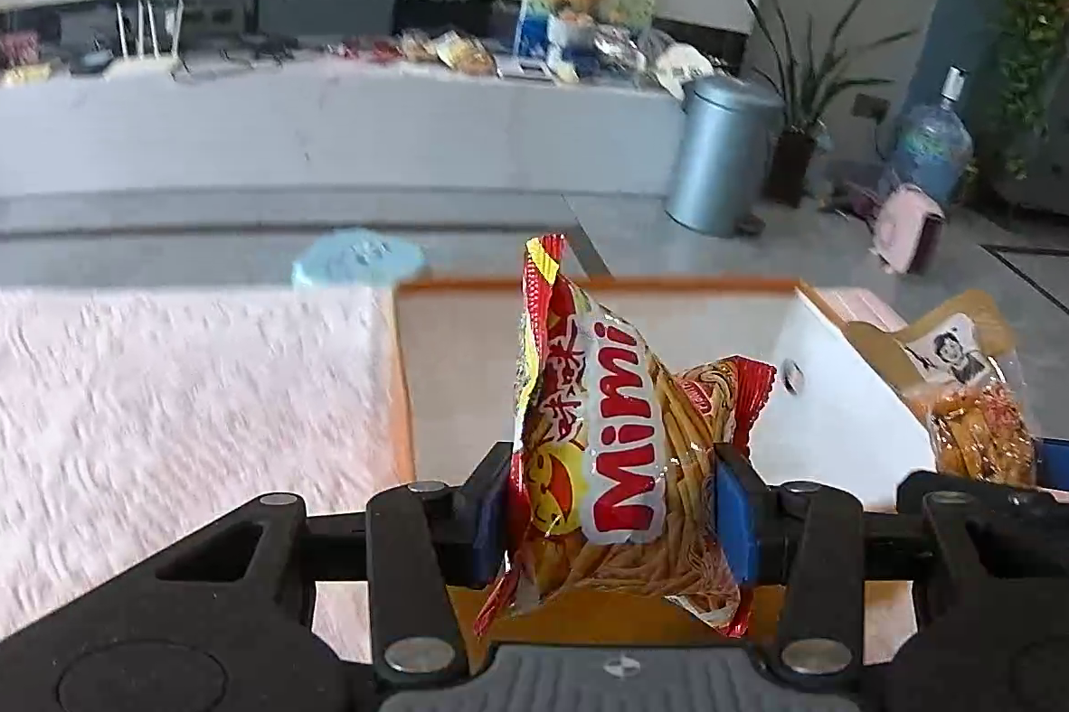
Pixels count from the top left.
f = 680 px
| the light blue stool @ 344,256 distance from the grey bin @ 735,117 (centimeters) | 103.6 |
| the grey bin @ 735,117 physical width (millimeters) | 240 |
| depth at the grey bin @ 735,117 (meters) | 1.667 |
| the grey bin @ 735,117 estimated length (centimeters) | 42.3 |
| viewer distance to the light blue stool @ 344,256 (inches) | 42.8 |
